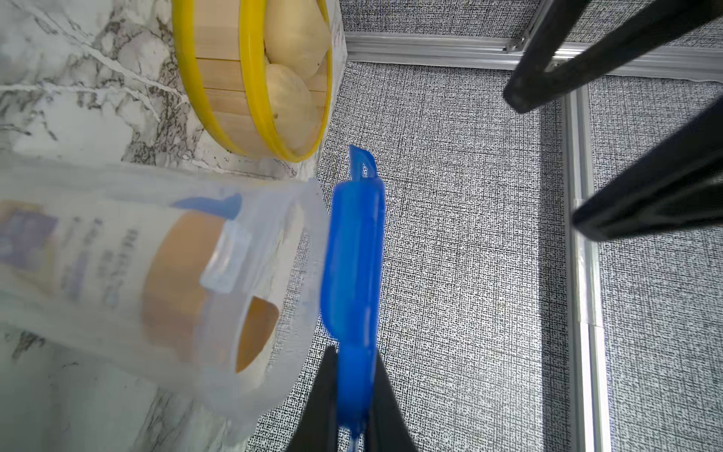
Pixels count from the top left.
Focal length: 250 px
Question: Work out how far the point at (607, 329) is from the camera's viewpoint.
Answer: About 413 millimetres.

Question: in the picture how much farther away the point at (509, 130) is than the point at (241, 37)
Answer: About 383 millimetres.

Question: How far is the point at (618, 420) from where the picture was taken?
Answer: About 377 millimetres.

